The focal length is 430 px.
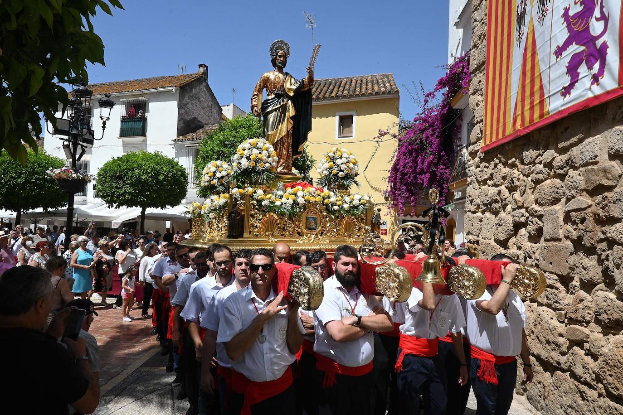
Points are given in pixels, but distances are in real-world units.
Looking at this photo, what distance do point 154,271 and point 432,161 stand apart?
9.87 meters

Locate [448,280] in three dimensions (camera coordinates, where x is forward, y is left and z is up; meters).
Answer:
(3.32, -1.05, -0.56)

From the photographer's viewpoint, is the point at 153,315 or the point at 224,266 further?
the point at 153,315

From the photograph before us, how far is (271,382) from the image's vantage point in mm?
3080

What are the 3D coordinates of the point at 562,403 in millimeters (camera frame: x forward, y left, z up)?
(4672, -2716, -2131)

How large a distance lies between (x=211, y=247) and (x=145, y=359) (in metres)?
3.29

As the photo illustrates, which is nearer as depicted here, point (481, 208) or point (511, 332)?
point (511, 332)

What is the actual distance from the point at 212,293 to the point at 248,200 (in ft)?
9.22

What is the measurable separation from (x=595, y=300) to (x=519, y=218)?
174 cm

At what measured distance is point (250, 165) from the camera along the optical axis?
7.25 metres

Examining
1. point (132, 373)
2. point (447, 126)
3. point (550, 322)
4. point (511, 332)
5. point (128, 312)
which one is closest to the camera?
point (511, 332)

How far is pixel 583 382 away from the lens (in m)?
4.32

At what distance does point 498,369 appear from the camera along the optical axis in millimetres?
3834

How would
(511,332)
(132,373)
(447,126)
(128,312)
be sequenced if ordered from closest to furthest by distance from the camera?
(511,332)
(132,373)
(128,312)
(447,126)

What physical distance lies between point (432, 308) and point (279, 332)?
4.20 feet

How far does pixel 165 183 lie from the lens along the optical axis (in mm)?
19922

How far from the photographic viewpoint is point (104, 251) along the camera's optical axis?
11094mm

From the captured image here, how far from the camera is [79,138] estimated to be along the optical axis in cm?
1048

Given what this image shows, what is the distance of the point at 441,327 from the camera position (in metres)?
4.03

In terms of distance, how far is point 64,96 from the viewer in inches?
123

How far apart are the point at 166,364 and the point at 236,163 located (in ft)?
11.2

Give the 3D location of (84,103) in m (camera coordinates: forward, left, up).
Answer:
(11.05, 5.82, 2.68)

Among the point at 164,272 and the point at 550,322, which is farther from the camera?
the point at 164,272
